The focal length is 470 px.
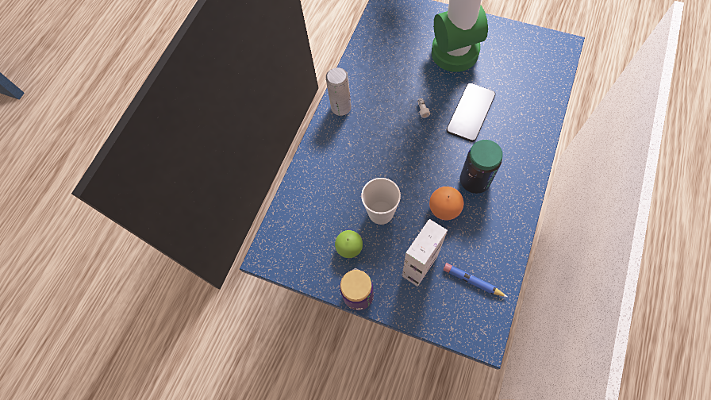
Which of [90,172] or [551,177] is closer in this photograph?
[90,172]

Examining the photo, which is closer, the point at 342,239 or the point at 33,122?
the point at 342,239

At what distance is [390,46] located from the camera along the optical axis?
4.266 ft

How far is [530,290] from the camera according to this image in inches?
62.20

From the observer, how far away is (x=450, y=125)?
1.184 m

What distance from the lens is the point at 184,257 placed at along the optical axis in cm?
138.6

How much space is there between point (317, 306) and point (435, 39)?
96.8 centimetres

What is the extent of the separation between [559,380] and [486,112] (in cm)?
64.8

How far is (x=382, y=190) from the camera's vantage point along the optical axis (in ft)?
3.533

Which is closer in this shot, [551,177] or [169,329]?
[169,329]

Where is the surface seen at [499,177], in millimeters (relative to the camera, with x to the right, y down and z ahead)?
(346, -54, 1131)

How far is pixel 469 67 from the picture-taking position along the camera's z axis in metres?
1.250

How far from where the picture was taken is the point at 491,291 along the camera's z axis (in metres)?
1.013

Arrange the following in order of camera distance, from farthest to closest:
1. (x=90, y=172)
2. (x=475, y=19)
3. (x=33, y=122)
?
1. (x=33, y=122)
2. (x=475, y=19)
3. (x=90, y=172)

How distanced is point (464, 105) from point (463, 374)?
89.3 centimetres

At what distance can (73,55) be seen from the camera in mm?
2172

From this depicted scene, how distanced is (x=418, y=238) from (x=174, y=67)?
0.670m

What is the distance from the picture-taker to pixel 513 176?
3.709ft

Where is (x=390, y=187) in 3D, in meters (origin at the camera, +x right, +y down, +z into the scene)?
(0.077, -0.027, 1.052)

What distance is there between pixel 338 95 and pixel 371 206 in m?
0.280

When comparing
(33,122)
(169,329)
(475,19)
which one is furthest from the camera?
(33,122)

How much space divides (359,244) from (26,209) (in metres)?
1.566

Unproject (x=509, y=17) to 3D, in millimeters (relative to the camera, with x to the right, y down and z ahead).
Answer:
(693, -818, 2118)
